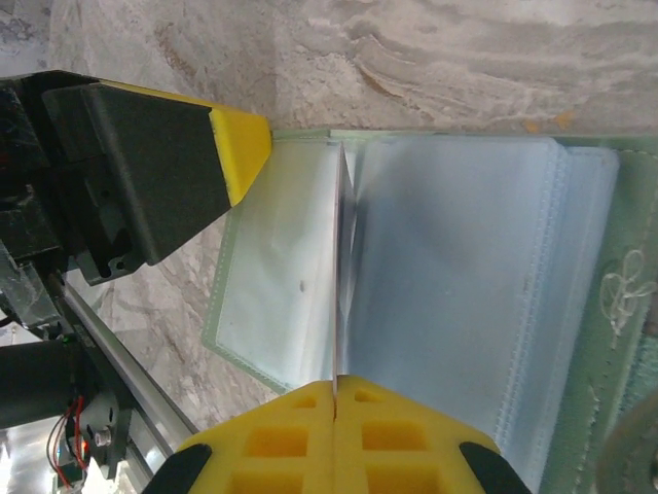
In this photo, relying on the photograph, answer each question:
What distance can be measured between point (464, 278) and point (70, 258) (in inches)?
5.09

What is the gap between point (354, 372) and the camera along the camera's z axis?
138 millimetres

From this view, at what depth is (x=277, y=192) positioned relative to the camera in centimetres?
17.3

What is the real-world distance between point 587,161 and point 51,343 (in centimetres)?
37.8

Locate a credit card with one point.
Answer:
[337, 268]

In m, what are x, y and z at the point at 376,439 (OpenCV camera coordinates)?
(0.008, 0.035, 0.072)

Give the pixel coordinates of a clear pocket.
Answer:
[463,287]

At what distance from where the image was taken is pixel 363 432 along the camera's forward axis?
2.75 inches

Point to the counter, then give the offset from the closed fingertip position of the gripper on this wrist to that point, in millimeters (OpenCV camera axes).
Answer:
(463, 51), offset (38, -93, 24)

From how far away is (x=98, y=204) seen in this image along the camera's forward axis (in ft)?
0.429

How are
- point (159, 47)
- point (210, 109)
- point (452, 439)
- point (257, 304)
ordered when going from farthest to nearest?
1. point (159, 47)
2. point (257, 304)
3. point (210, 109)
4. point (452, 439)

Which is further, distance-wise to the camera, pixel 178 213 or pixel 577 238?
pixel 178 213

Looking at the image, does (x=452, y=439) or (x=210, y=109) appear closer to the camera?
(x=452, y=439)

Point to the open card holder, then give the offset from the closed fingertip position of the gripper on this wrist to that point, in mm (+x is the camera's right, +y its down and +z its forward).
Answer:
(621,217), offset (65, -42, -3)

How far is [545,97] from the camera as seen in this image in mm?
102

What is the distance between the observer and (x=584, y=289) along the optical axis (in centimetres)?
9.4

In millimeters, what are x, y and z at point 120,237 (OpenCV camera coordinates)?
(-74, -4, 141)

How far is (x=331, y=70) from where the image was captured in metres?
0.153

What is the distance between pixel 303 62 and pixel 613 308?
138mm

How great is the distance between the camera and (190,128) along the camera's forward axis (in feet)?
0.431

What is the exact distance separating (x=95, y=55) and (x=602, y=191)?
402mm
